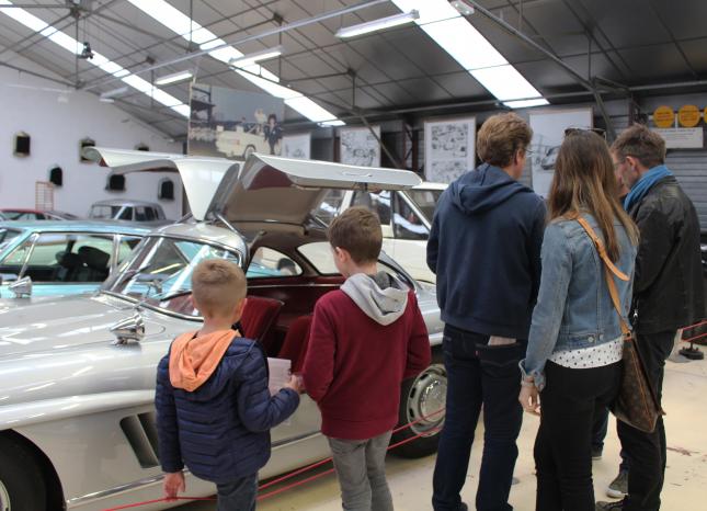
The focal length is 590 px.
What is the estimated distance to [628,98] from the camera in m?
12.1

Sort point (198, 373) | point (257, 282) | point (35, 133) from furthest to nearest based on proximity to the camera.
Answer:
point (35, 133)
point (257, 282)
point (198, 373)

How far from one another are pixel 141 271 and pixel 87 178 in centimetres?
2231

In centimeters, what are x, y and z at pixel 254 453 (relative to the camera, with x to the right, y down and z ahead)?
(-35, 71, 213)

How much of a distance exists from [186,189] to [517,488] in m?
2.65

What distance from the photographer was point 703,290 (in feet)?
9.75

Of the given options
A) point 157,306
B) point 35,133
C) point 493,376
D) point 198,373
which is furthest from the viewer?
point 35,133

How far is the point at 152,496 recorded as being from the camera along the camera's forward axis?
262cm

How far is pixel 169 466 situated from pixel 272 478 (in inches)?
65.3

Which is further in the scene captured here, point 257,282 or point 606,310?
point 257,282

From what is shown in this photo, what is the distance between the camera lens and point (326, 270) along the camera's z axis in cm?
471

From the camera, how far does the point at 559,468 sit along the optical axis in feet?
7.64

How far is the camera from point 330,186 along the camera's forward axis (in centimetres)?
332

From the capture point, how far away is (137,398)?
255 centimetres

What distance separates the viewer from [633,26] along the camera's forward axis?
10.0 meters

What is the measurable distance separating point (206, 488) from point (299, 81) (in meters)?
14.4

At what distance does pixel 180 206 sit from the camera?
86.3ft

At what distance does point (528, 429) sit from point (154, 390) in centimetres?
303

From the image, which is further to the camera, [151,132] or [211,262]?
[151,132]

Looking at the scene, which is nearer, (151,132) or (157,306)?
(157,306)

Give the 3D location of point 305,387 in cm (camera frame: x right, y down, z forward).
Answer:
(-18, 50, 223)

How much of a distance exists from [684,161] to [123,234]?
10748mm

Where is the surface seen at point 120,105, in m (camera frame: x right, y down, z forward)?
(-9.60, -6.15, 24.41)
